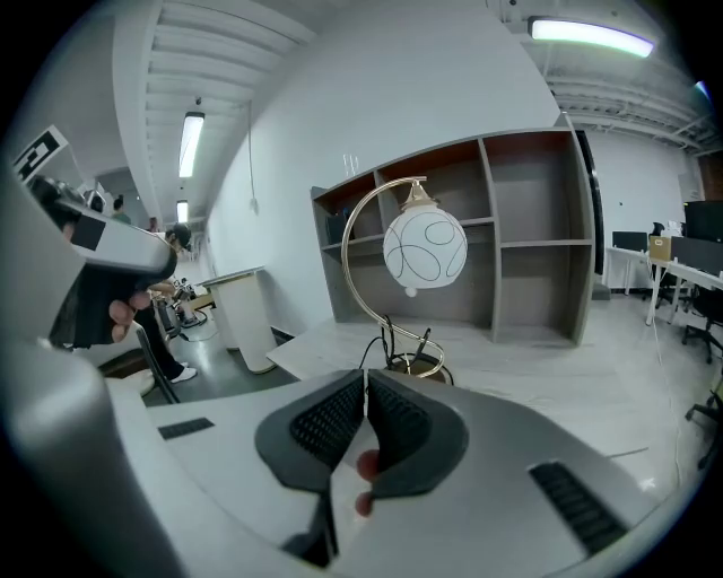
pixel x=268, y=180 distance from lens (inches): 40.1
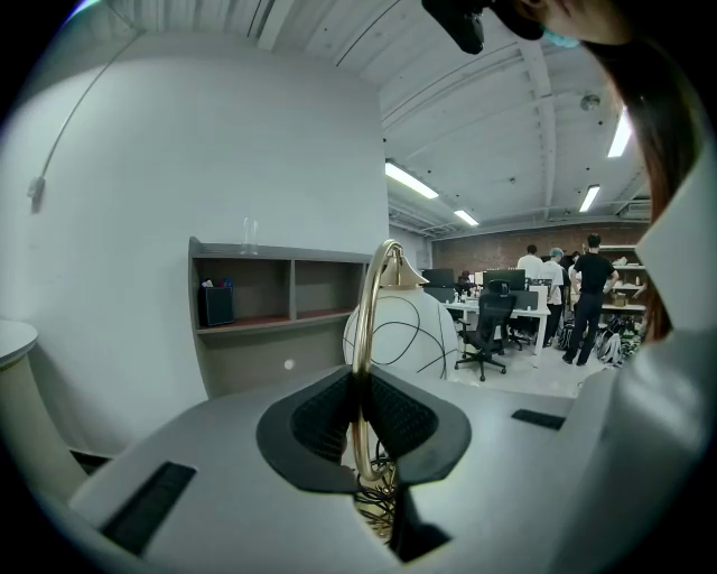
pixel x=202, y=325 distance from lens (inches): 14.6
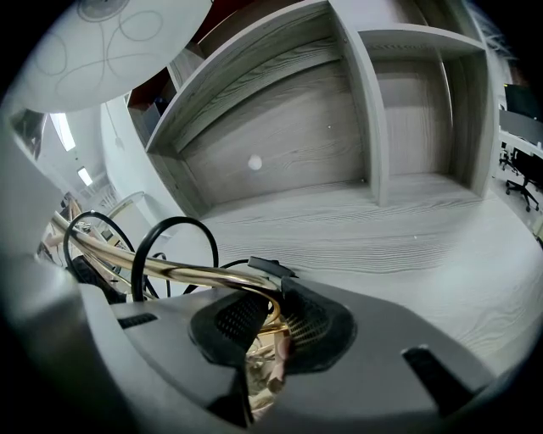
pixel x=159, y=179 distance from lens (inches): 19.0
